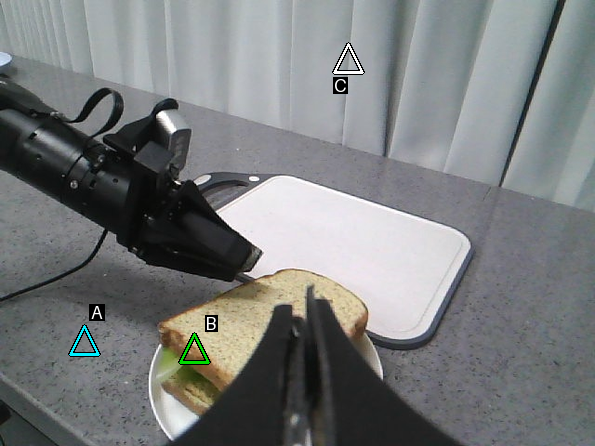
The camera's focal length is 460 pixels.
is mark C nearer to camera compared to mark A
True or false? false
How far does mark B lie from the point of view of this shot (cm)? 32.7
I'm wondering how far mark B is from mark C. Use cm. 59.5
